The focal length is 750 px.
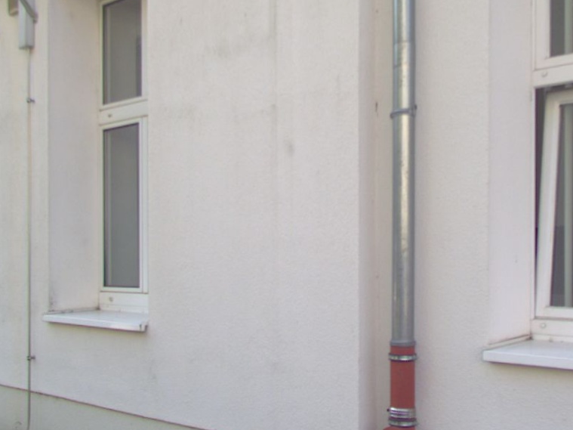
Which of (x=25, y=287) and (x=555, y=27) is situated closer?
(x=555, y=27)

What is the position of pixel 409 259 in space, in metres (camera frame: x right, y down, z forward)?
(0.55, 0.19, 3.30)

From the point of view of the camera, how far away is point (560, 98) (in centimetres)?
346

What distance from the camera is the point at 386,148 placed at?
3.55 metres

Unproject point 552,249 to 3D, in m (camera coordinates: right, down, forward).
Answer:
(1.22, 0.15, 3.39)

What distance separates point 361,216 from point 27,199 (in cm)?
297

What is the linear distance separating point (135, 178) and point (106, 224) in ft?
1.37

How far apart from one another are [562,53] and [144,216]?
9.62 ft

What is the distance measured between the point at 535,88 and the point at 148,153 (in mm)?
2719

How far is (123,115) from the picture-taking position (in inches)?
229

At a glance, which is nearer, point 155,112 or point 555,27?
point 555,27

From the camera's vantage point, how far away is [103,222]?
219 inches

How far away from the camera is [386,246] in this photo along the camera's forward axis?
352cm

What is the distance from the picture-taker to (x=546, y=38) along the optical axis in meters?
3.40

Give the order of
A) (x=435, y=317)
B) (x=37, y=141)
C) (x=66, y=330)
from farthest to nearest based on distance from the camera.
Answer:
(x=37, y=141)
(x=66, y=330)
(x=435, y=317)

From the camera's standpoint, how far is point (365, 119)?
346 cm

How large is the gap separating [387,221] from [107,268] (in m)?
2.66

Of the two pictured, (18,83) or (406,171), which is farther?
(18,83)

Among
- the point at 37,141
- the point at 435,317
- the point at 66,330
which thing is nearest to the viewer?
the point at 435,317

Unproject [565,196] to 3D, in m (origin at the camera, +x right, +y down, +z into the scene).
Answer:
(1.28, -0.08, 3.41)

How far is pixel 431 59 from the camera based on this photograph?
11.0ft

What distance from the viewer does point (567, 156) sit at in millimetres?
3457

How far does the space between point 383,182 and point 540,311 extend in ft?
3.00
